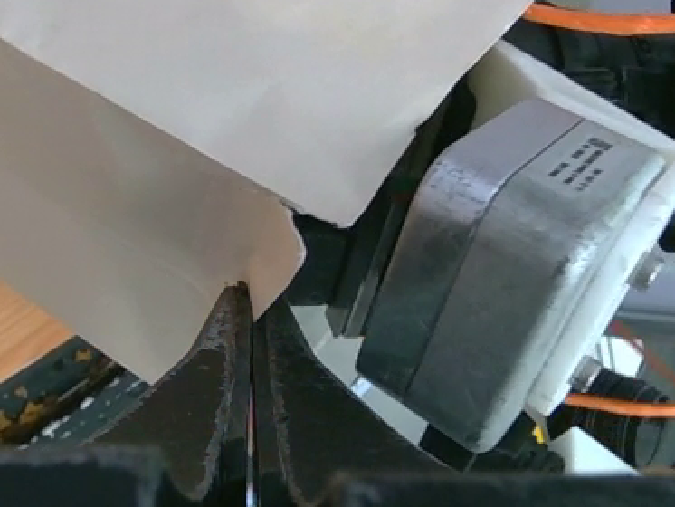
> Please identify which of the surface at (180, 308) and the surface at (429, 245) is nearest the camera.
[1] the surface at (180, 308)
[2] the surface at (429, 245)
[2] the surface at (429, 245)
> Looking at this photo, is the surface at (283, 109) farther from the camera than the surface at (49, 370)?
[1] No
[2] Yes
[1] No
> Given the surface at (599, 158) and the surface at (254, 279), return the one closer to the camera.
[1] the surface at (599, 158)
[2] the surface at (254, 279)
[1] the surface at (599, 158)
